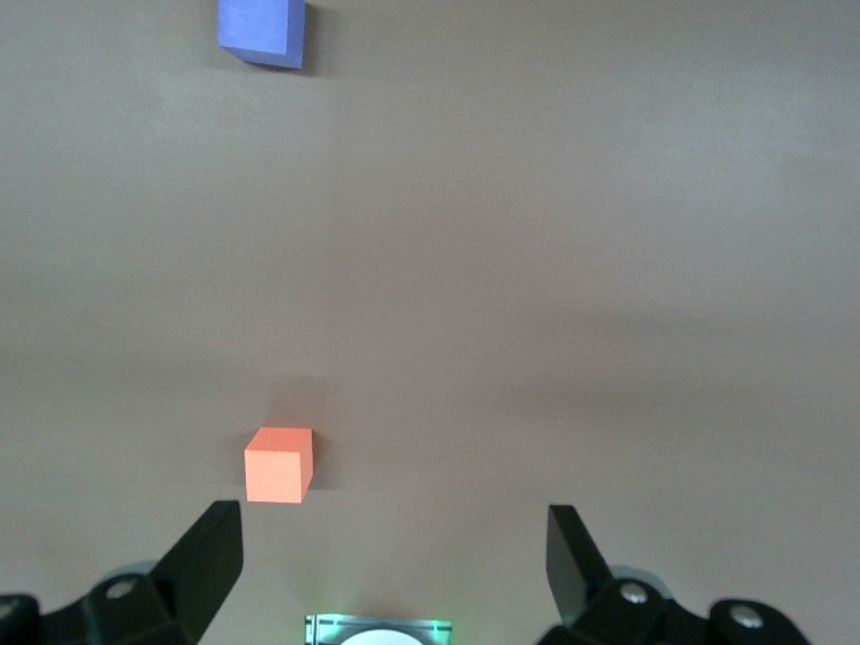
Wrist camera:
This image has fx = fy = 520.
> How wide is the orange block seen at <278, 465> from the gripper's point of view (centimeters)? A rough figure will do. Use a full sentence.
The breadth of the orange block seen at <278, 465> is about 8 cm.
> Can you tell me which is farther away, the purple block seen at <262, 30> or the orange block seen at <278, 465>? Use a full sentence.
Between the orange block seen at <278, 465> and the purple block seen at <262, 30>, the one that lies farther from the camera is the orange block.
